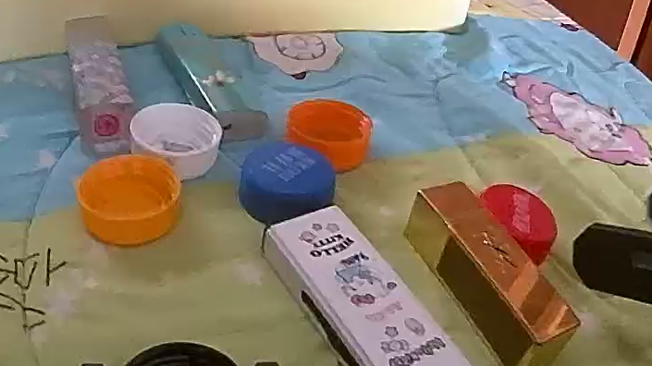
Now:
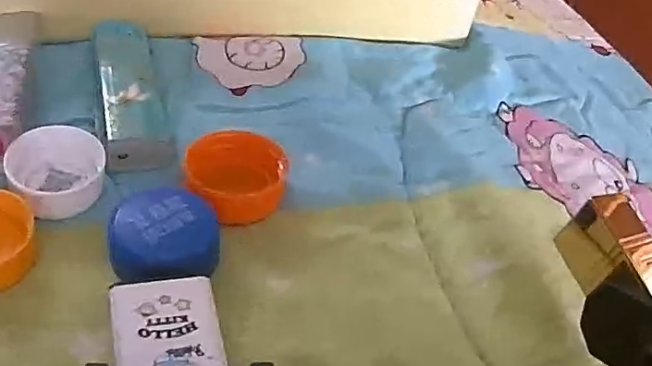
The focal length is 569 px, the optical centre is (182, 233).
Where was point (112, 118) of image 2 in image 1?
[210, 96]
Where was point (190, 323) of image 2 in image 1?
[346, 239]
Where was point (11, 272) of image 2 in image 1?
[166, 219]
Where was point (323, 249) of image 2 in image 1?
[409, 184]
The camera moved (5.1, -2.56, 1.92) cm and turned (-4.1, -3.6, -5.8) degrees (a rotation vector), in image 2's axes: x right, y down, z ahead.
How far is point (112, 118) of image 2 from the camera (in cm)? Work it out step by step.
Match in image 1: (210, 96)
Lens distortion: small
Corrected for the turn = (210, 96) rotated by (4.1, 3.6, 5.8) degrees = (263, 57)
Parallax in x = 263 - 112 = 151 px
Pixels from centre = 263 - 182 = 81 px
Depth = (focal length × move right - pixels from centre × move ahead) / parallax = (569 × 5.1 - 81 × 1.92) / 151 = (2901.9 - 155.52) / 151 = 2746.38 / 151 = 18.2 cm
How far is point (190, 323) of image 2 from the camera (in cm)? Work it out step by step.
Match in image 1: (346, 239)
Lens distortion: small
Corrected for the turn = (346, 239) rotated by (4.1, 3.6, 5.8) degrees = (386, 217)
Parallax in x = 386 - 190 = 196 px
Pixels from centre = 386 - 182 = 204 px
Depth = (focal length × move right - pixels from centre × move ahead) / parallax = (569 × 5.1 - 204 × 1.92) / 196 = (2901.9 - 391.68) / 196 = 2510.22 / 196 = 12.8 cm
